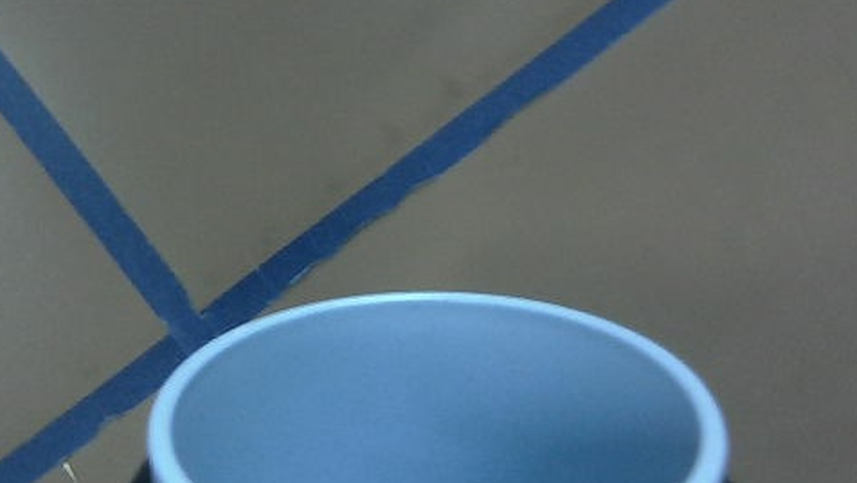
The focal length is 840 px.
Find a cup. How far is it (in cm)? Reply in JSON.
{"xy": [396, 435], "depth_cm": 14.8}
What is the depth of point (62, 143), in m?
0.217
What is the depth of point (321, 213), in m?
0.223
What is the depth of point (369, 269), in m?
0.225
